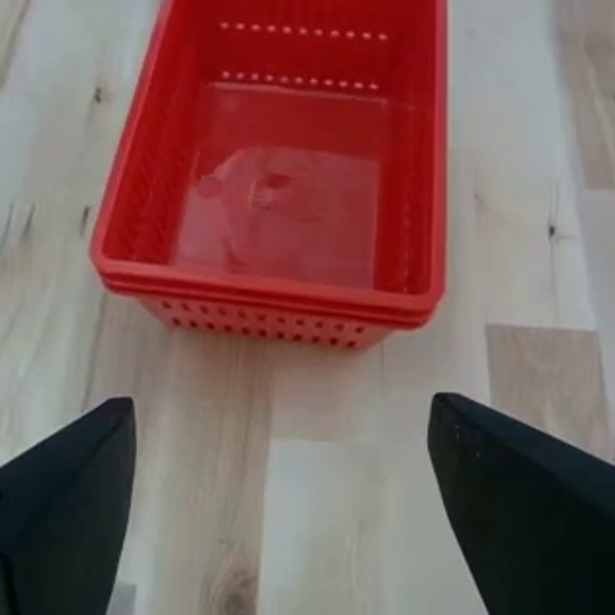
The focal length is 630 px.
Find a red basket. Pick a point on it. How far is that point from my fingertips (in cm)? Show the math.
Where the fingertips would meet: at (281, 425), depth ≈ 11.0 cm
Red basket: at (270, 239), depth ≈ 28.6 cm
Ahead = object depth − fingertip depth = 28.6 − 11.0 = 17.6 cm
Right of the fingertips ≈ 1.1 cm
Down from the fingertips ≈ -5.3 cm
Straight-line distance = √(ahead² + right² + down²) = √(17.6² + 1.1² + (-5.3)²) = 18.4 cm
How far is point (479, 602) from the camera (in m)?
0.23
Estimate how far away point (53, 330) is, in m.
0.28
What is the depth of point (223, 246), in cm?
28.5
